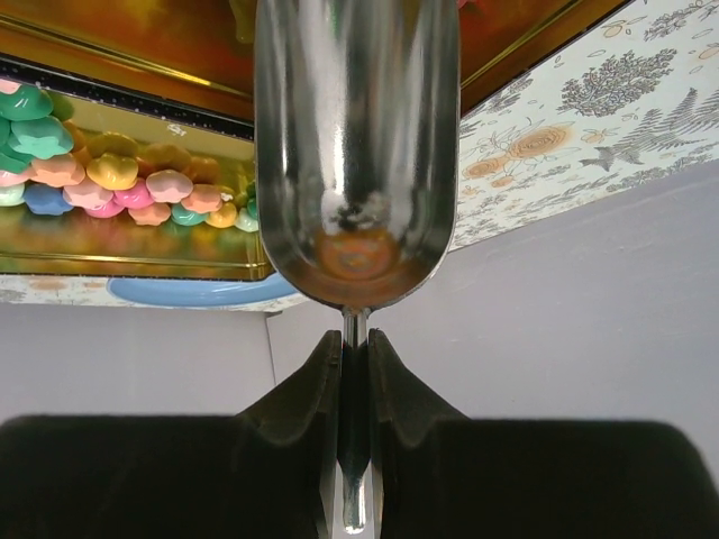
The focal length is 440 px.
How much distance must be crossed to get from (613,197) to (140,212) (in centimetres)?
43.9

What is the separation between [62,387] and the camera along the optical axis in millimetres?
520

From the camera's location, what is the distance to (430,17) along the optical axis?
4.63 inches

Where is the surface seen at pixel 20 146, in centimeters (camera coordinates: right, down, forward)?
(-14.1, -5.3, 18.1)

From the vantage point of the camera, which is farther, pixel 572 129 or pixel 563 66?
pixel 572 129

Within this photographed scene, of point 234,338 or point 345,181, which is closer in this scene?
point 345,181

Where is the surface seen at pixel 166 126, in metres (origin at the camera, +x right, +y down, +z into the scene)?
(-0.095, -0.073, 0.216)

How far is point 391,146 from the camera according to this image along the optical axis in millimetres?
123

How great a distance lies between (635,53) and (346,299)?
0.21 metres

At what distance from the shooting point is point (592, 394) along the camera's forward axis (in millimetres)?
457

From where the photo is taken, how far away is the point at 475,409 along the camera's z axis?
0.54 meters

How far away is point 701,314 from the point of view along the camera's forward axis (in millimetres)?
404

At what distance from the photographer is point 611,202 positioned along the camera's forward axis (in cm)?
45.6

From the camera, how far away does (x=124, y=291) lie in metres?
0.40

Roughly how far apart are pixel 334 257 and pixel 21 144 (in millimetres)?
150

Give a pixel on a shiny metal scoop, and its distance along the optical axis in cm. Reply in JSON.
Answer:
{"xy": [357, 146], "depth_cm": 12.2}

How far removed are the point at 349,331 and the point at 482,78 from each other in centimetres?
9.3
